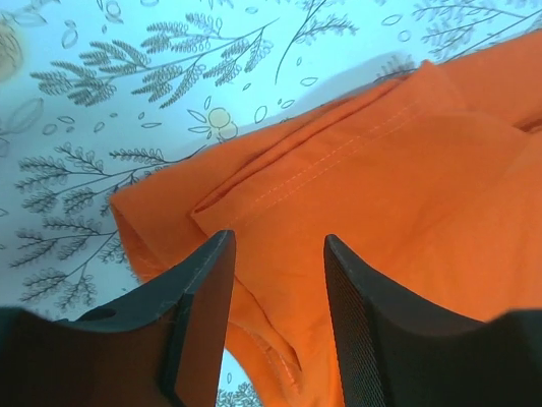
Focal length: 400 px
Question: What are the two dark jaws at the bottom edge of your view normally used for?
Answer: Gripping and holding objects

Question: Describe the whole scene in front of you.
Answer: A piece of bright orange fabric with visible stitching lies folded and rumpled on a pale surface. The surface is printed with grey leafy sprigs and small flowers. Two black gripper fingers reach in from the bottom of the view, over the fabric.

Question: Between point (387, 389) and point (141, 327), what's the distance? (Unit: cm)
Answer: ~3.9cm.

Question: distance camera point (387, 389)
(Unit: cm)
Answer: ~6.0cm.

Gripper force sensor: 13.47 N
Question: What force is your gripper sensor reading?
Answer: My gripper force sensor reads 13.47 N.

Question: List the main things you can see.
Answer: Orange fabric, a leaf-patterned surface, two black gripper fingers

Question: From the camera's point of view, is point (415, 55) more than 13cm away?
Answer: Yes.

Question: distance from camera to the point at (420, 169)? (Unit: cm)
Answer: ~21.2cm.

